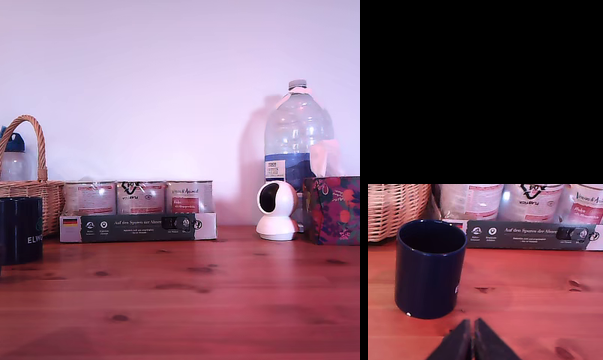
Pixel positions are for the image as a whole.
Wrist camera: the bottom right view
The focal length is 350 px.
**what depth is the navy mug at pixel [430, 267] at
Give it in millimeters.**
378 mm

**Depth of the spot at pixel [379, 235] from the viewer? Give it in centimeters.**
51.0 cm

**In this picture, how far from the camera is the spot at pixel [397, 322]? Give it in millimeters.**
412 mm

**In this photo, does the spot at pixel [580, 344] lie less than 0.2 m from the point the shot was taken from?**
nope

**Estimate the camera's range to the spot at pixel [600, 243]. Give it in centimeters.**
62.9 cm

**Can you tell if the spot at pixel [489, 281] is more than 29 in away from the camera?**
nope

